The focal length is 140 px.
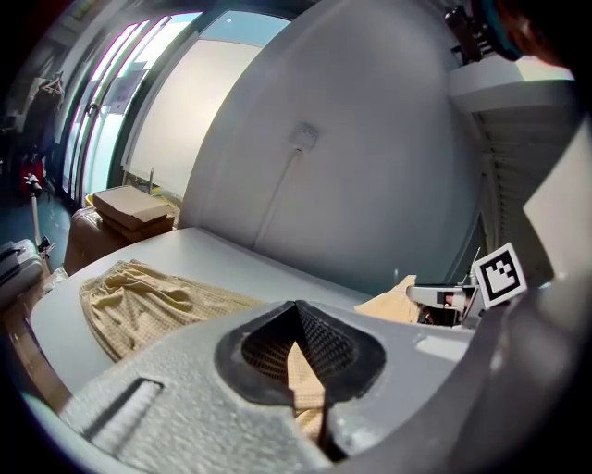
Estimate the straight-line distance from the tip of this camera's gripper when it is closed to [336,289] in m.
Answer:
0.524

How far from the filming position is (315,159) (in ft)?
1.780

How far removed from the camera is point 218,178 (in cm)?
50.3

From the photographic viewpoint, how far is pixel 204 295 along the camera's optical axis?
248 mm

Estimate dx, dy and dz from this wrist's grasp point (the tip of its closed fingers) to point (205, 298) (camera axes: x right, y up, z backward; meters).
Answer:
(-0.192, -0.082, -0.133)

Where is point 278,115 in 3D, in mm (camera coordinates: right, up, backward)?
(-65, 481, -467)

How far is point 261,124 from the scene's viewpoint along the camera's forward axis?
0.470 meters

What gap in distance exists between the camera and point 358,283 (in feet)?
2.442

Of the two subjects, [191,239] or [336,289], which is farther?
[336,289]

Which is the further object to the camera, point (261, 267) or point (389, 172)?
point (389, 172)

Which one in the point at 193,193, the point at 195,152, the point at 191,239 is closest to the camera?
the point at 191,239

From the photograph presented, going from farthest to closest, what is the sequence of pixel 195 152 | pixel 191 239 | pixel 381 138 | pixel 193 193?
pixel 195 152, pixel 381 138, pixel 193 193, pixel 191 239

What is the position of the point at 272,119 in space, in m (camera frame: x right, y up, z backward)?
(-0.091, 0.460, -0.470)

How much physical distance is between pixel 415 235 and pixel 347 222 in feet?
1.785

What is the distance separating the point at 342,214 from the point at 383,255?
0.374 meters

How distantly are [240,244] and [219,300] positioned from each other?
13.91 inches

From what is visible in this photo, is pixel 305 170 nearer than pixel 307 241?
Yes

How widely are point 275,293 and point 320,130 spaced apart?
0.642 m

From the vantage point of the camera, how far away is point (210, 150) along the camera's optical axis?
453 millimetres

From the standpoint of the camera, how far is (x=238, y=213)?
0.556 metres

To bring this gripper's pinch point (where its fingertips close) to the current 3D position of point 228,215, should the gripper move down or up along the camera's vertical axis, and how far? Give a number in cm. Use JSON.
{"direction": "up", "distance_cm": 12.8}

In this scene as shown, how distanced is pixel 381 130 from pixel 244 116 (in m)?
0.635

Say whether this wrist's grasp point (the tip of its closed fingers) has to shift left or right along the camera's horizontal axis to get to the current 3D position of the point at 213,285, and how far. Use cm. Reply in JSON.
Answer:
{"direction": "left", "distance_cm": 20.5}

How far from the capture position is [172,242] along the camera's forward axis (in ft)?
1.154

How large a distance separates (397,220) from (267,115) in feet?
2.708

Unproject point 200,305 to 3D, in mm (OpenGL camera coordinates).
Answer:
(-182, -139, -220)

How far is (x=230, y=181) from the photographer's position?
0.517 meters
